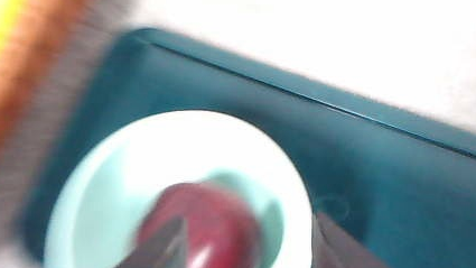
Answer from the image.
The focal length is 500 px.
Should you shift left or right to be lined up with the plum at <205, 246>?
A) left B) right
A)
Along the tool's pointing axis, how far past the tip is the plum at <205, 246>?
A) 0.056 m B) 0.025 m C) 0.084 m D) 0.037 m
C)
